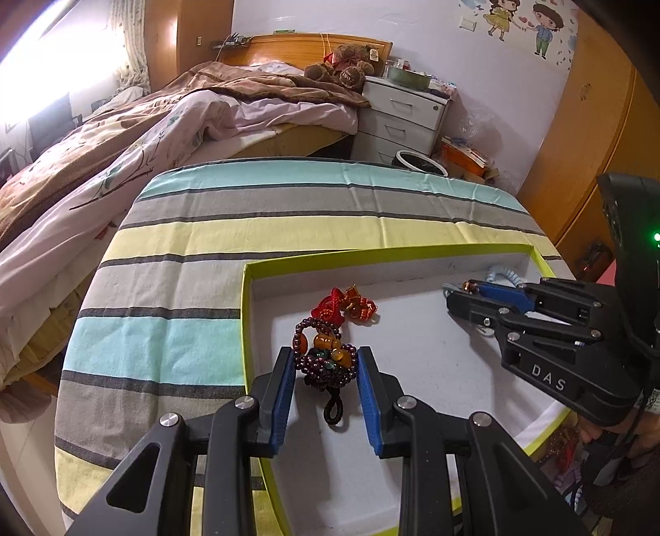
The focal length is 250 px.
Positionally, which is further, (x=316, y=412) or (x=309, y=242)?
(x=309, y=242)

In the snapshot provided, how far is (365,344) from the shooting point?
15.1 centimetres

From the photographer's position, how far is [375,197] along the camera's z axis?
258 mm

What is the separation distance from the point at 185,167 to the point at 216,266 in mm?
183

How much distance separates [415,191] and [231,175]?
218 mm

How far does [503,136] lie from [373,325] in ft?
5.368

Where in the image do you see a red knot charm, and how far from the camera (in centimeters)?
(351,303), 15.7 centimeters

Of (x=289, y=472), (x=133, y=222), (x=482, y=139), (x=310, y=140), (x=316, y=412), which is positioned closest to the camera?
(x=289, y=472)

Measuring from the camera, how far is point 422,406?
72 mm

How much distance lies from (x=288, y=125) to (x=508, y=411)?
3.056ft

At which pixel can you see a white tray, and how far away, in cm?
(412, 264), 17.6 cm

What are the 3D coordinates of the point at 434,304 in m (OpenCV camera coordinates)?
(0.079, 0.012, 0.175)

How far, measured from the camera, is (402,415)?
7.0cm

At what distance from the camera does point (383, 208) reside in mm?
247

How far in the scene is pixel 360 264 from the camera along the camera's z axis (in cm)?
16.3

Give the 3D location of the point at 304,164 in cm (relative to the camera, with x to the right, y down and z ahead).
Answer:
(-2.8, -14.9, 28.0)

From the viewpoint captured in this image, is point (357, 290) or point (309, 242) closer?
point (357, 290)

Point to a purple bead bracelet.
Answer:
(324,358)

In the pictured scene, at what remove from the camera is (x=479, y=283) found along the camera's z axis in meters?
0.167

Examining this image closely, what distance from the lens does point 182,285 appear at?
0.525ft
